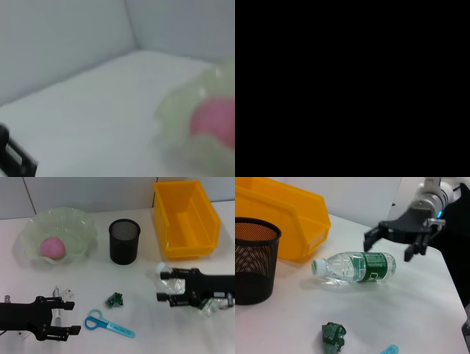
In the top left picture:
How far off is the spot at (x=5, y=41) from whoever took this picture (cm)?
Around 84.1cm
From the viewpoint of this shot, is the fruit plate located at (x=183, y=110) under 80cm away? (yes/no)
Yes
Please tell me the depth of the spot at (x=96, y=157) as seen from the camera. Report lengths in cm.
Around 57.6cm
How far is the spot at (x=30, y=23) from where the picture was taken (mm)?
Around 857mm
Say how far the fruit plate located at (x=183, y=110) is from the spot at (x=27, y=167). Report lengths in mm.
Around 202mm
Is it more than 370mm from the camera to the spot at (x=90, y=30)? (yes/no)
Yes
